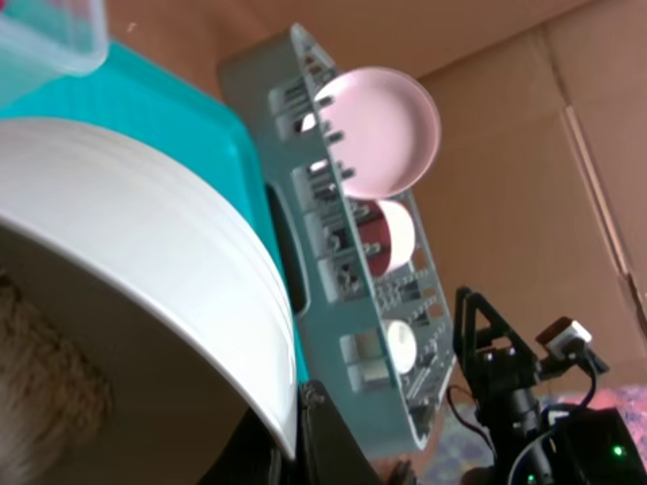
Which of the point at (452, 278) and the point at (519, 354) is the camera farther from? Answer in JSON.
=> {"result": "point at (452, 278)"}
From the camera, how far is the point at (352, 224)? Use meters. Answer in JSON.
=> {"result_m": 0.471}
Please give distance of the point at (352, 224) from the point at (452, 278). Use meters. Answer in JSON.
=> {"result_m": 0.661}
Measure how far the point at (4, 166) and the point at (429, 322) are from each other. Use meters. Answer in JSON.
=> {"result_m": 0.872}
Which has more distance from the camera: the point at (429, 322) or the point at (4, 166)? Answer in JSON.
=> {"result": "point at (429, 322)"}
For the point at (66, 35) and the point at (460, 97), which is farther from the camera? Answer in JSON.
=> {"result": "point at (460, 97)"}
